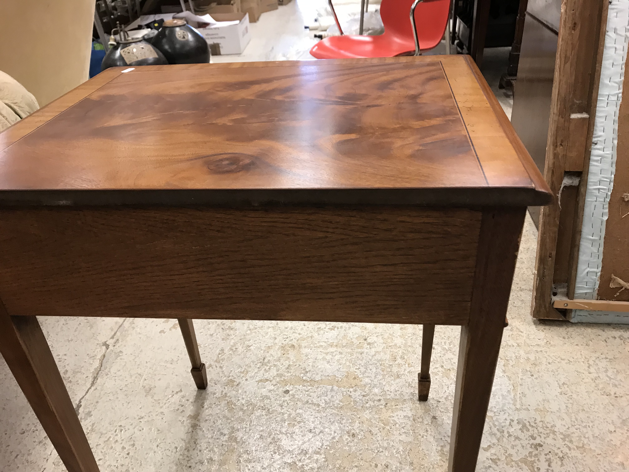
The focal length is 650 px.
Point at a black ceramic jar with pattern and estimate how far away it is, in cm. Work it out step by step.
Pixel: (132, 54)
Opposite edges: (105, 55), (162, 53)
Span in the image = sqrt((162 - 105)^2 + (55 - 53)^2) = 57 px
Physical span: about 26.6 cm
Distance = focal length * physical span / span in the image = 650 * 26.6 / 57 = 303.3 cm
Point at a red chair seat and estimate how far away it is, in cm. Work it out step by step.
Pixel: (360, 47)
Opposite edges: (310, 50), (421, 45)
Span in the image = sqrt((421 - 310)^2 + (50 - 45)^2) = 111 px
Physical span: about 46.2 cm
Distance = focal length * physical span / span in the image = 650 * 46.2 / 111 = 270.5 cm
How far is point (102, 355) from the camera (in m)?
1.896
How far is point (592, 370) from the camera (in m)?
1.771
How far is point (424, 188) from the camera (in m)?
1.068
